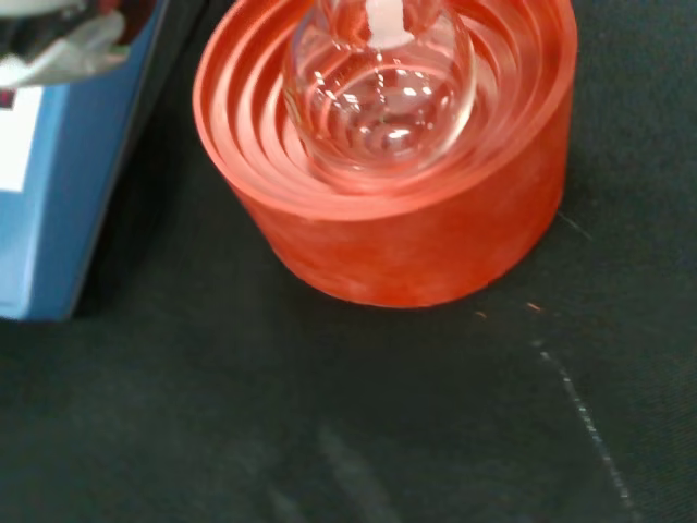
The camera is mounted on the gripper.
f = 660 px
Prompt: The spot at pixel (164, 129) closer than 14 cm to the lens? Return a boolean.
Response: false

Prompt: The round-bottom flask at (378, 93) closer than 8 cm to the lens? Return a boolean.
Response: false

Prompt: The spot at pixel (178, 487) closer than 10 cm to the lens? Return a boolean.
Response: false

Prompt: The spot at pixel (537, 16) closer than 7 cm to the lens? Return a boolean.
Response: false

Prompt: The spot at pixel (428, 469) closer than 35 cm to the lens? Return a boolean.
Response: true

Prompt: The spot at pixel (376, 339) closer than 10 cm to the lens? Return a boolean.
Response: false

